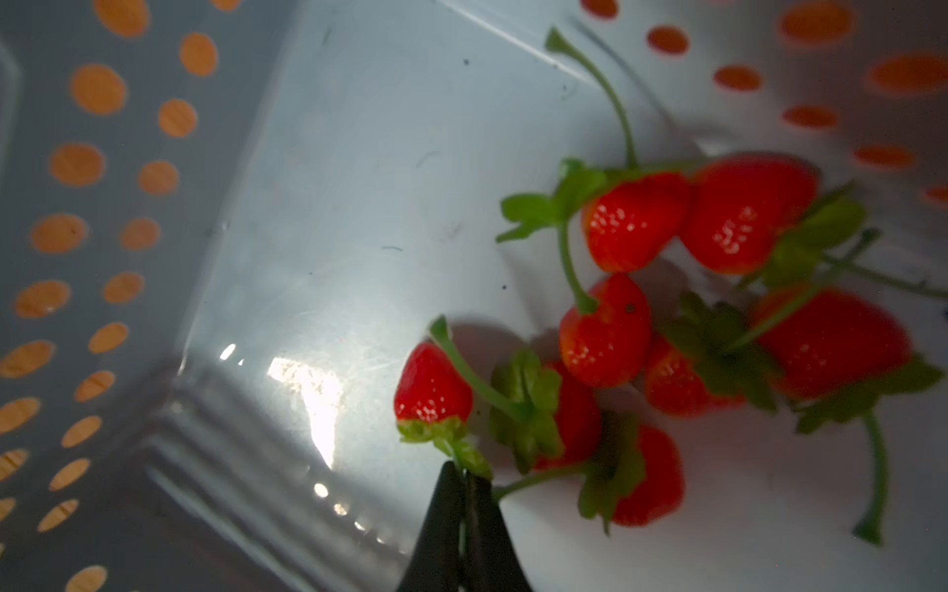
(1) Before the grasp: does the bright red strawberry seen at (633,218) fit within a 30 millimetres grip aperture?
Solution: yes
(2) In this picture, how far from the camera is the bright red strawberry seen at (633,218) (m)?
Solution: It's 0.07 metres away.
